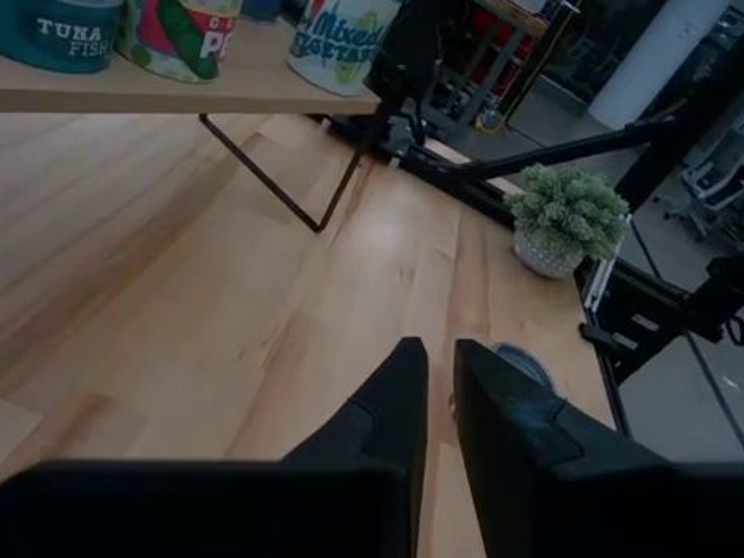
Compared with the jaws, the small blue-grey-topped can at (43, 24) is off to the left.
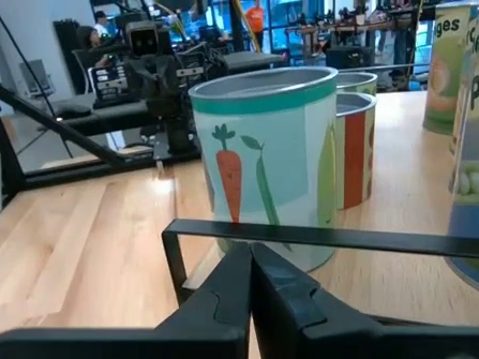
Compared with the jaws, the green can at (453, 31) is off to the right.
